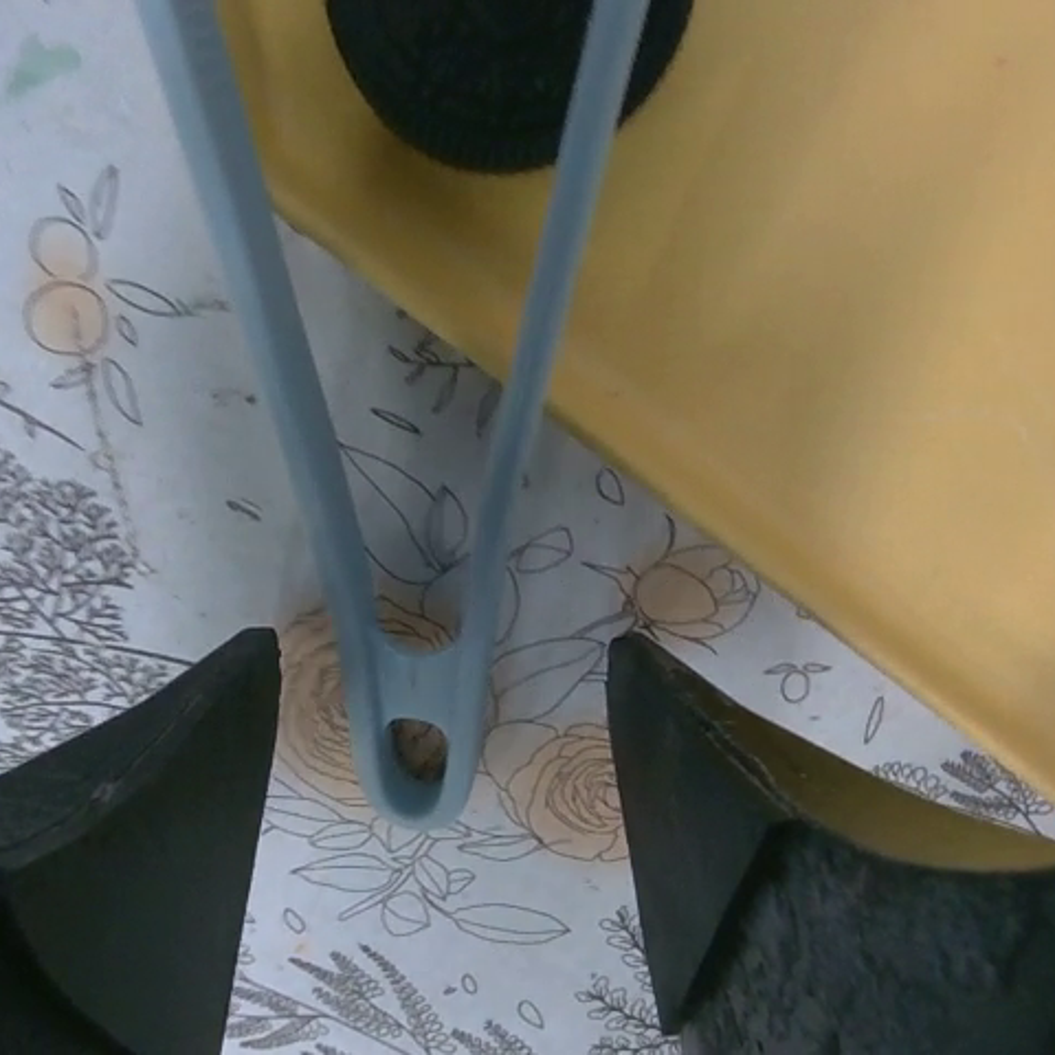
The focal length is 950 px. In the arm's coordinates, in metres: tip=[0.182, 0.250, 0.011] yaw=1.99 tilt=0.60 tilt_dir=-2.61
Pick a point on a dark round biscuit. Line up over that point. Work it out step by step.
Dark round biscuit: pixel (460, 64)
Where the gripper would land: (444, 642)
Offset right in the image ≈ 0.003 m
Offset up in the image ≈ 0.084 m
Image right, in the arm's axes = (cos(yaw), sin(yaw)) = (cos(1.99), sin(1.99)) = (-0.407, 0.913)
Image up, in the arm's axes = (-sin(yaw), cos(yaw)) = (-0.913, -0.407)
Move = offset right · image right + offset up · image up = 0.003 · (-0.407, 0.913) + 0.084 · (-0.913, -0.407) = (-0.078, -0.031) m
Target = tip + move = (0.182, 0.250) + (-0.078, -0.031) = (0.104, 0.219) m
Length of the move = √((-0.078)² + (-0.031)²) = 0.084 m
Lined up before moving (within 0.02 m)? 0.084 ≥ 0.02, so no
